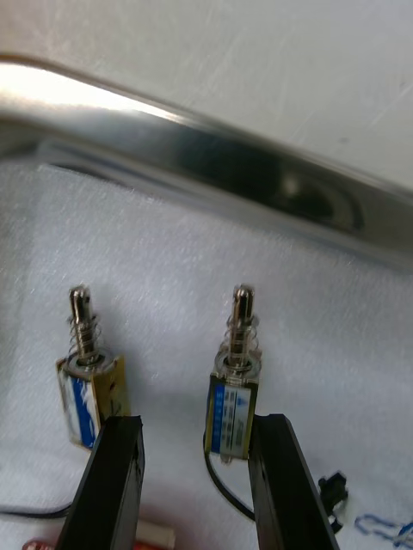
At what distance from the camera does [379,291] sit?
10.2 cm

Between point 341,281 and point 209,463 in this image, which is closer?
point 341,281

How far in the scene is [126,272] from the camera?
0.103 meters

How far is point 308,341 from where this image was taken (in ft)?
0.356

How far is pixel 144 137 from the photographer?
0.064m

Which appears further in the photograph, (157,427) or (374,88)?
(157,427)

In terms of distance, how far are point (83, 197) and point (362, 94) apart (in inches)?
3.17

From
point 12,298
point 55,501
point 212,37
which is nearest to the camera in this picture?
point 212,37

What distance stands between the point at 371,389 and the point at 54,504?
0.433 ft

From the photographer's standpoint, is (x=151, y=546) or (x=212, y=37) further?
(x=151, y=546)

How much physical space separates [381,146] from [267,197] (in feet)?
0.159

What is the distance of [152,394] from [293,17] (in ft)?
0.388

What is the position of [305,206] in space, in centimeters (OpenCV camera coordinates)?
(2.1, -1.2, 6.6)

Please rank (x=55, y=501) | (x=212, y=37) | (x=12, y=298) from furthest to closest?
1. (x=55, y=501)
2. (x=12, y=298)
3. (x=212, y=37)

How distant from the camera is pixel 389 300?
0.338 feet

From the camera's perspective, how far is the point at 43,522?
0.462ft

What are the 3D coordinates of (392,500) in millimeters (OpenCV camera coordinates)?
(75, 90, 128)

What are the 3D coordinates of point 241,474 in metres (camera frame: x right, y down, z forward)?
(0.016, 0.080, 0.128)

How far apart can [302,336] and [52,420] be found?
0.094 metres

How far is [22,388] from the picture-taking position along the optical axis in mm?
119

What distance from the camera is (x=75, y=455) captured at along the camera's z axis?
12.8 cm

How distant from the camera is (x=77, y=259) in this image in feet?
0.337

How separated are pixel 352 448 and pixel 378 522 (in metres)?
0.040
